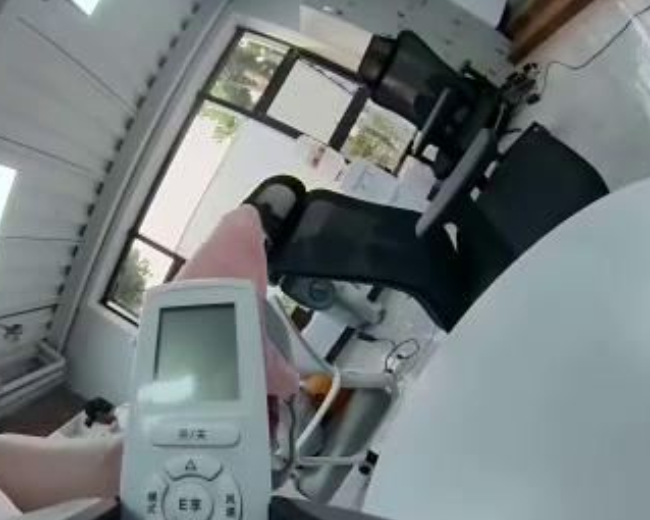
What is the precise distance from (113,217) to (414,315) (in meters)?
3.07

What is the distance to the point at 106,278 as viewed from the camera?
3.04 metres

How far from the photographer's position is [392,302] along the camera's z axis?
2763mm

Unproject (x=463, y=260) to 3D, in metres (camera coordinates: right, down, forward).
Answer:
(0.481, -0.014, 1.138)

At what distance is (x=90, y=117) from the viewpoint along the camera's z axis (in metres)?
2.17

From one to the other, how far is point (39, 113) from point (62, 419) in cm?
308.2

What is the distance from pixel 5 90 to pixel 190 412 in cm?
249.2

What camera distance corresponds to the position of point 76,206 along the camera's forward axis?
2.45m

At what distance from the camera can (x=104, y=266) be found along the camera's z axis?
9.561ft

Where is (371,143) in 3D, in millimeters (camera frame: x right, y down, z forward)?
(532, -1234, 3534)

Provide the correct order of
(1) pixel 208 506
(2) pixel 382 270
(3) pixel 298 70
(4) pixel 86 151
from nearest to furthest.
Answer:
(1) pixel 208 506 < (2) pixel 382 270 < (4) pixel 86 151 < (3) pixel 298 70

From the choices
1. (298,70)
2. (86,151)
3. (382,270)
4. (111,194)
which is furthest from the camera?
(298,70)

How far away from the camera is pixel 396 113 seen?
2289 millimetres

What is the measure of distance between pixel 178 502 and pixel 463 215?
0.69 m

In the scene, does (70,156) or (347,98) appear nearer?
(70,156)

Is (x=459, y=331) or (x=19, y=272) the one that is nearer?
(x=459, y=331)

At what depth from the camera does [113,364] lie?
287.5cm

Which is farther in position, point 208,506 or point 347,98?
point 347,98

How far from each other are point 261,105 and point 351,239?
292.1cm

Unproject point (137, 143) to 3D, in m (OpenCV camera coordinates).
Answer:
(-1.791, -1.318, 2.823)

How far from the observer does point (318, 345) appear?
3.16 meters

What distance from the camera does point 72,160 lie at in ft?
7.07

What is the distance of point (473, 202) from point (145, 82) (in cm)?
333.6
